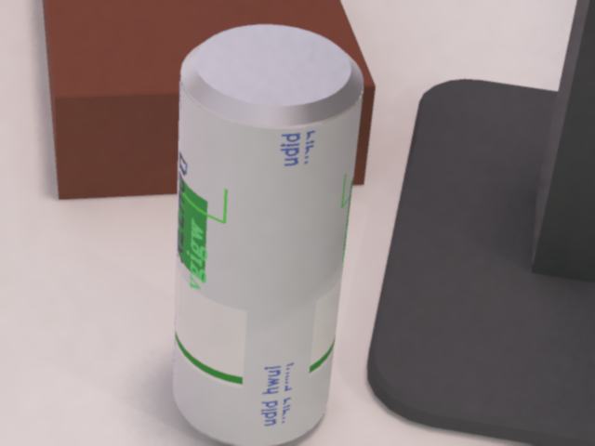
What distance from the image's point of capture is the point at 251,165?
1.338ft

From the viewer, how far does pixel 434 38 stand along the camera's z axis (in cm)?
70.6

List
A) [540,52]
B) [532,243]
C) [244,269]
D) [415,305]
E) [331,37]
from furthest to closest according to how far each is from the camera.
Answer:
[540,52] > [331,37] > [532,243] > [415,305] > [244,269]

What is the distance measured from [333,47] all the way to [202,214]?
2.45 inches

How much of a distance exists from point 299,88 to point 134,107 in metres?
0.17

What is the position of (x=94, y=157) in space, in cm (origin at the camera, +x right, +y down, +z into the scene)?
(-8.0, -2.6, 57.1)

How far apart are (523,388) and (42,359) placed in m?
0.17

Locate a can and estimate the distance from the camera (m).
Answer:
(261, 229), 0.421 m

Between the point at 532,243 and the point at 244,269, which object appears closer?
the point at 244,269

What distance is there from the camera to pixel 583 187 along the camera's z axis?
1.714ft

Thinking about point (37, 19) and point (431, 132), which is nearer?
point (431, 132)

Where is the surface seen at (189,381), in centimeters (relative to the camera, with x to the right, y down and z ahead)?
(-3.5, 5.1, 47.1)

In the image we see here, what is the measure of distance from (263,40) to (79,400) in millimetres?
146

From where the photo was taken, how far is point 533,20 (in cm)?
72.8

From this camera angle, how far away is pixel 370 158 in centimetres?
62.1

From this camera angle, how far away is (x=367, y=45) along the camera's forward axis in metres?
0.70

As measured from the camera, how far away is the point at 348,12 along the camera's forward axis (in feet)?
2.37

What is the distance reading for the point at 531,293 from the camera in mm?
540
